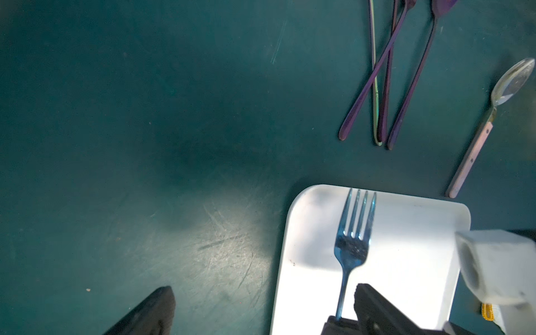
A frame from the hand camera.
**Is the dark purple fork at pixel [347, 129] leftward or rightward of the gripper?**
Right.

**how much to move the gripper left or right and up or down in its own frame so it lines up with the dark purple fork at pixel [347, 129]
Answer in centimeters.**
8.6 centimeters to the right / 3.6 centimeters up.

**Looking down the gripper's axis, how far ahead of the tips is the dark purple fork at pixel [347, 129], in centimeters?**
About 13.3 centimeters.

